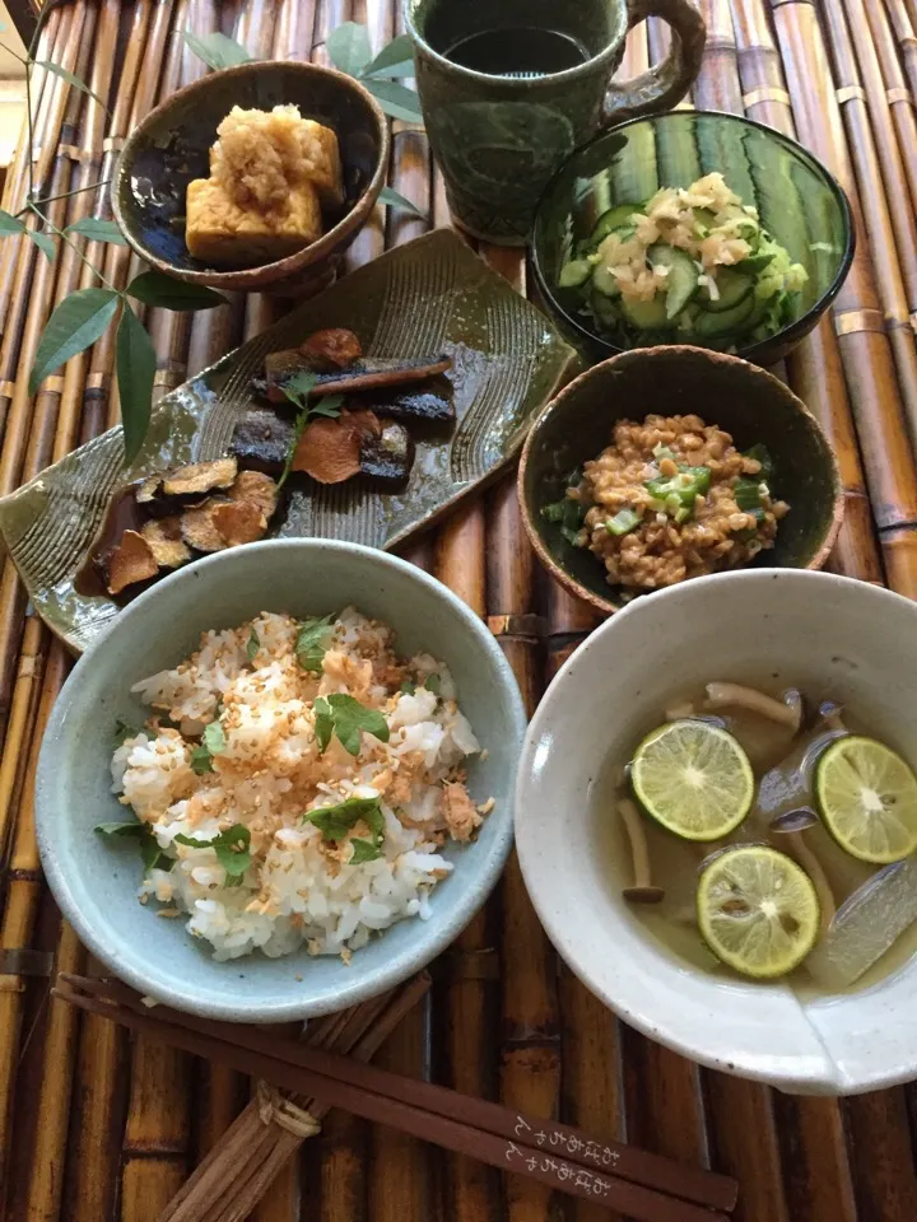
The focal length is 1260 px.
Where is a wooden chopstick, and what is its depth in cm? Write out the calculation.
Location: (452, 1106)
Edges: (65, 979), (732, 1198)
Size in pixels = √((732 − 65)² + (1198 − 979)²) = 702 px
Physical size ≈ 22.3 cm
Depth = focal length × physical size / size in pixels = 1260 × 22.3 / 702 = 40.0 cm
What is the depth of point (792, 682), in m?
0.390
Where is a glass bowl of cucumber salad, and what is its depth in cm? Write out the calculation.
Location: (693, 238)
Edges: (533, 241), (853, 236)
Size in pixels = √((853 − 533)² + (241 − 236)²) = 320 px
Physical size ≈ 12.2 cm
Depth = focal length × physical size / size in pixels = 1260 × 12.2 / 320 = 48.0 cm
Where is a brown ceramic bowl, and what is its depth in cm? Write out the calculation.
Location: (679, 396)
Edges: (524, 455), (829, 447)
Size in pixels = √((829 − 524)² + (455 − 447)²) = 305 px
Physical size ≈ 10.9 cm
Depth = focal length × physical size / size in pixels = 1260 × 10.9 / 305 = 45.0 cm
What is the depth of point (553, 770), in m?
0.355
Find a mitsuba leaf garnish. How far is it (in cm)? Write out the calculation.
Location: (347, 722)
Edges: (316, 714), (387, 732)
Size in pixels = √((387 − 316)² + (732 − 714)²) = 73 px
Physical size ≈ 2.4 cm
Depth = focal length × physical size / size in pixels = 1260 × 2.4 / 73 = 41.4 cm
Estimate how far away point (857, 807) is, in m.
0.378
